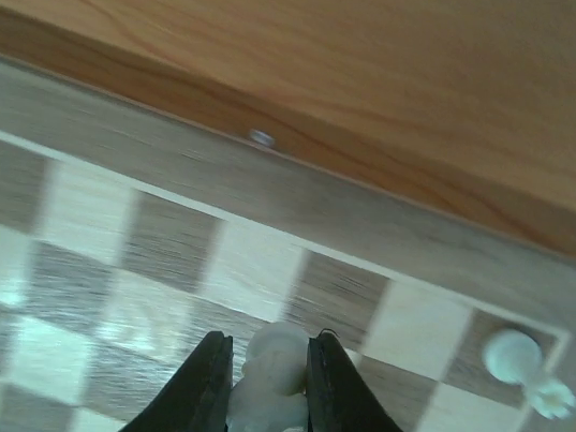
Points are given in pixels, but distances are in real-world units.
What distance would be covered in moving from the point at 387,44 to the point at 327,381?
4.90 inches

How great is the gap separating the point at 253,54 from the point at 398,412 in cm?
14.2

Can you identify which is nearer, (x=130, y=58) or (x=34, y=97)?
(x=34, y=97)

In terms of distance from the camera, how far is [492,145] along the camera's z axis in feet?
0.52

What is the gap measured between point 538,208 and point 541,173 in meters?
0.01

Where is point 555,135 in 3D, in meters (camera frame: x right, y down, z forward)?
(0.098, -0.030, 0.158)

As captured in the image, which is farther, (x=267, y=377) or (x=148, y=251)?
(x=148, y=251)

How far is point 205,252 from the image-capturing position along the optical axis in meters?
0.14

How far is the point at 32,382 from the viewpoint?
15.6 centimetres

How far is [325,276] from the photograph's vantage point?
0.14 m

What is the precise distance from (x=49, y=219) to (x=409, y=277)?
12.6cm

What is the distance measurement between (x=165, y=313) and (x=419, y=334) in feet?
0.29

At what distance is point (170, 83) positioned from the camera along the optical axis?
0.513ft

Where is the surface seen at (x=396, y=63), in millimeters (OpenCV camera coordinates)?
(39, -56, 154)

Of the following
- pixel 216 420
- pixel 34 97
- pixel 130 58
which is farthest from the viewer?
pixel 130 58

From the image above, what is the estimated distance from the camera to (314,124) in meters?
0.16

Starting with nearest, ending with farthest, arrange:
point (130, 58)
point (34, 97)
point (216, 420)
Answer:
point (216, 420)
point (34, 97)
point (130, 58)

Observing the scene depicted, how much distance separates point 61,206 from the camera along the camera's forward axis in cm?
14.2

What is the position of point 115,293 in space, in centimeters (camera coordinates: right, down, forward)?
(-6.2, 2.8, 14.8)

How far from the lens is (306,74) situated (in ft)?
0.51

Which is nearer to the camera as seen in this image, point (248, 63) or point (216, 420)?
point (216, 420)

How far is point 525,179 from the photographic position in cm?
16.1
